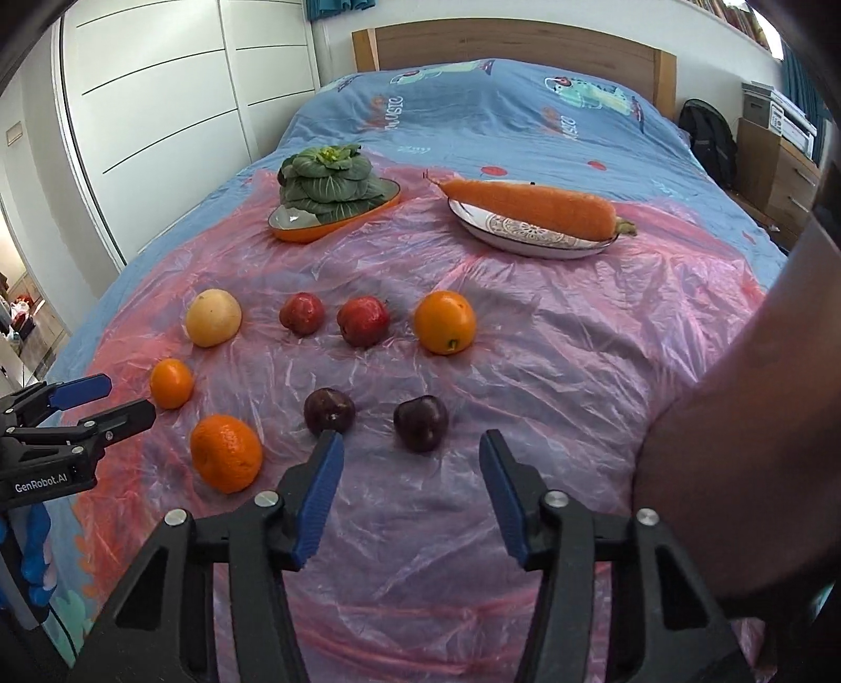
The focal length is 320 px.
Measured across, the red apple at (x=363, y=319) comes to 3.4 centimeters.
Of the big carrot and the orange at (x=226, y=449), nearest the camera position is the orange.
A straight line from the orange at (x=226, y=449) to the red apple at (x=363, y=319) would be 11.8 centimeters long.
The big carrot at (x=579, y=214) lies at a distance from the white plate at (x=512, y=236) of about 7.4 centimeters.
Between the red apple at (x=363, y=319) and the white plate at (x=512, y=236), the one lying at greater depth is the white plate.
